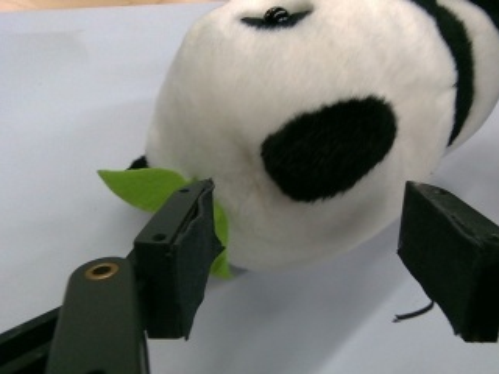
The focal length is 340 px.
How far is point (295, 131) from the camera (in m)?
0.120
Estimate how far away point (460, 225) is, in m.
0.073
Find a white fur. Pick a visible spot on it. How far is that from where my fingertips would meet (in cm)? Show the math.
Where the fingertips would meet: at (308, 209), depth: about 11.4 cm
White fur: at (250, 77), depth: about 11.7 cm
Forward = object depth - fingertip depth = 11.7 - 11.4 = 0.3 cm
Right of the fingertips: about -2.0 cm
Down from the fingertips: about -4.5 cm
Straight-line distance = sqrt(forward^2 + right^2 + down^2) = sqrt(0.3^2 + (-2.0)^2 + (-4.5)^2) = 4.9 cm
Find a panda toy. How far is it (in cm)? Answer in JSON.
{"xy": [326, 92], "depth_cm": 11.9}
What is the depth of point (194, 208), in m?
0.087
